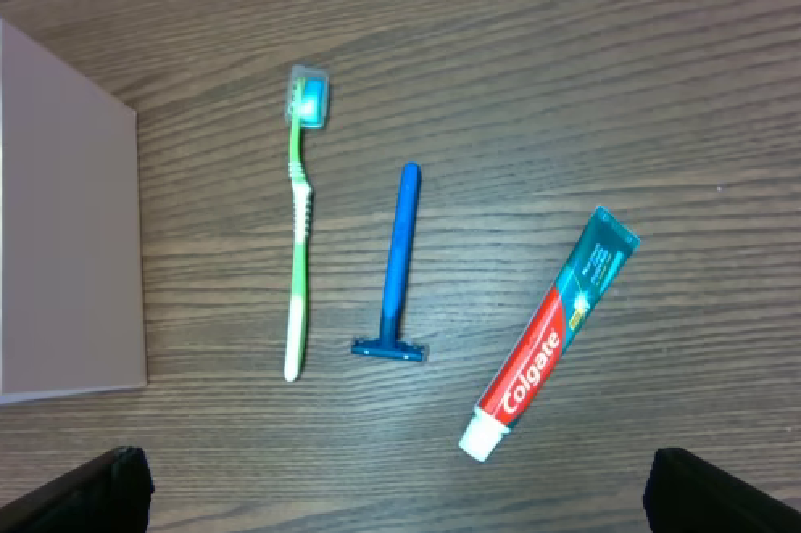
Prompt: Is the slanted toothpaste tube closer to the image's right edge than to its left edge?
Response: yes

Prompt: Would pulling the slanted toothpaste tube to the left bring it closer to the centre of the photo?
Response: yes

